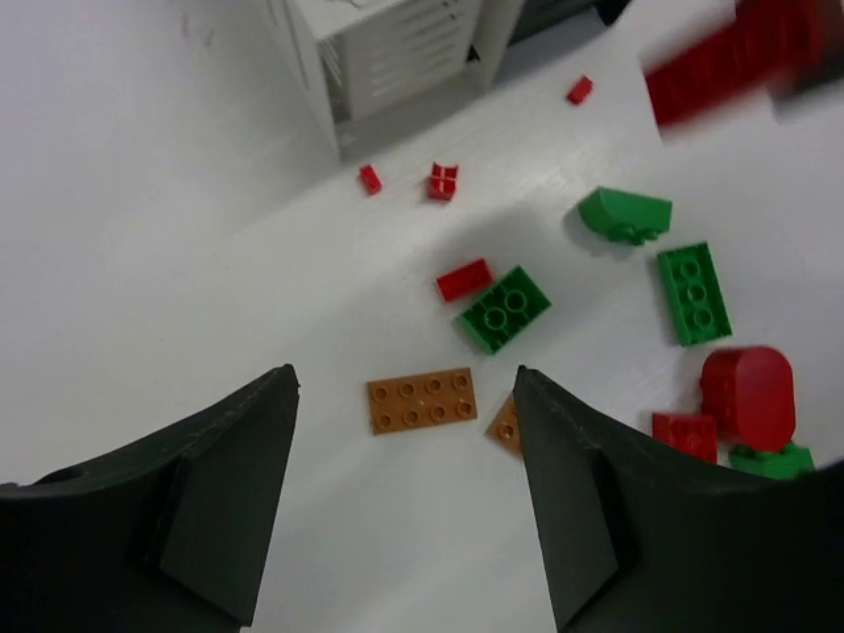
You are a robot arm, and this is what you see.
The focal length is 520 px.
Query: If someone said the long green brick at (514, 302) is to the right of the red rounded lego at (748, 381) in this photo, would they be wrong?
(a) no
(b) yes
Result: b
Query: Which side of the long green brick at (514, 302) would I tap, left or right as seen in the image, to move it closer to the red rounded lego at (748, 381)?
(a) right
(b) left
Result: b
